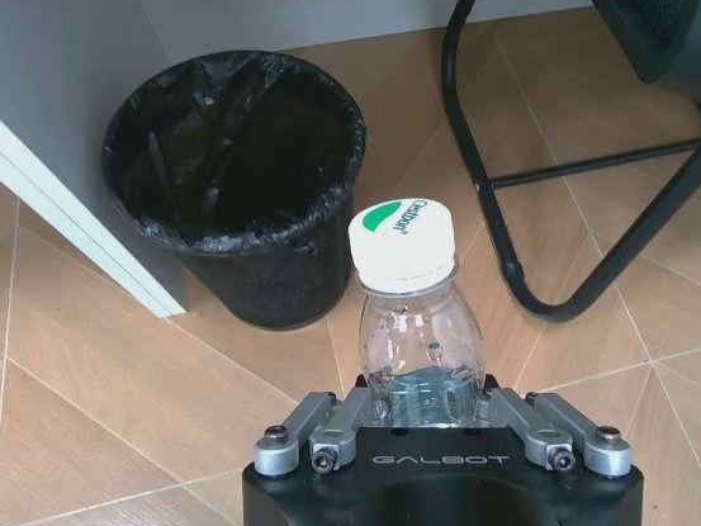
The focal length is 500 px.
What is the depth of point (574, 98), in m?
0.885
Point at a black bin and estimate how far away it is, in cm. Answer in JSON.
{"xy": [233, 173], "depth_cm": 62.6}
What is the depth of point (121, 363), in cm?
64.6
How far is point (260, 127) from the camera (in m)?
0.580
